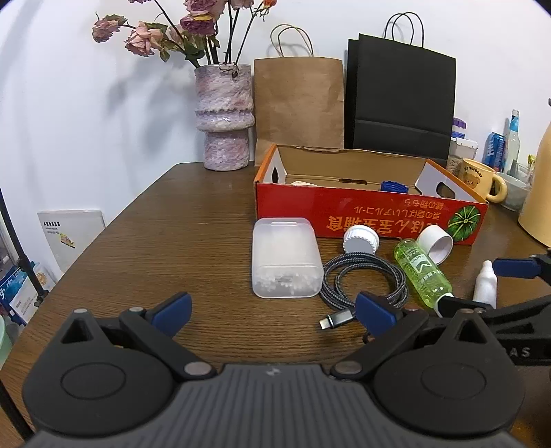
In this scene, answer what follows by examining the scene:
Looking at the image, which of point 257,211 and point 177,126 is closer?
point 257,211

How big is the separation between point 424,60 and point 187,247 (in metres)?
0.600

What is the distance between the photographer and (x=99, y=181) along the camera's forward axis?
0.695 meters

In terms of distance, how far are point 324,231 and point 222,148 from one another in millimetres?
332

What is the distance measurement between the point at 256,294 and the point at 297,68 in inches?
19.44

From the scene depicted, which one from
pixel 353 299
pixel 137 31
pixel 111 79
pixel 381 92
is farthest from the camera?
pixel 111 79

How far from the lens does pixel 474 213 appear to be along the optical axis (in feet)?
0.901

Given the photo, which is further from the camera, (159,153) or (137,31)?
(159,153)

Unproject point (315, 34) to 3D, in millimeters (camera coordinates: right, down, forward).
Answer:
(99, -472, 483)

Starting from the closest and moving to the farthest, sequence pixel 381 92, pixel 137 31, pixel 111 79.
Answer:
pixel 137 31
pixel 381 92
pixel 111 79

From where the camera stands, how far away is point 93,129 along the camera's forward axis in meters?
0.605

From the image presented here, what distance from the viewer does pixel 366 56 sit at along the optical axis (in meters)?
0.421

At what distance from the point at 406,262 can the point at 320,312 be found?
10.9cm

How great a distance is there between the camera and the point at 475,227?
28.6cm

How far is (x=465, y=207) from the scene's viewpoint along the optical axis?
10.72 inches

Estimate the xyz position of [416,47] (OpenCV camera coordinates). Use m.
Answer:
(0.313, -0.402, 0.393)

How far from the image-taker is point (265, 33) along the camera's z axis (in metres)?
0.487

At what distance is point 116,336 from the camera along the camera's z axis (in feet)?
0.258

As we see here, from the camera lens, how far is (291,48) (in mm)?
507

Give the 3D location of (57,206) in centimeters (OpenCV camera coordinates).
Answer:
(-85.5, -9.4, 74.2)

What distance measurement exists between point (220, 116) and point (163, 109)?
0.759 feet

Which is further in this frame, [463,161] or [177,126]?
[177,126]

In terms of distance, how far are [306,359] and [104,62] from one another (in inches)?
33.23
